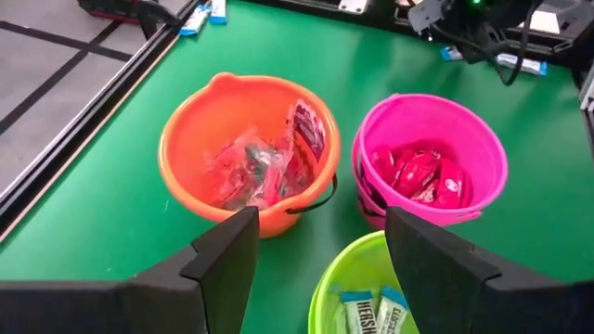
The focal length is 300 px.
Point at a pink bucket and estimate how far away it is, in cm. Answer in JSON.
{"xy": [409, 119], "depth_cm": 36.2}
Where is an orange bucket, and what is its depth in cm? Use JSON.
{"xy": [239, 103], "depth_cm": 33.7}
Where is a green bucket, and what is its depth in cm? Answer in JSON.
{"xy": [359, 270], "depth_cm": 29.2}
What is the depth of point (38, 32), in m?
1.96
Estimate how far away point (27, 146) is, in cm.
148.5
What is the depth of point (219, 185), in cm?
33.4
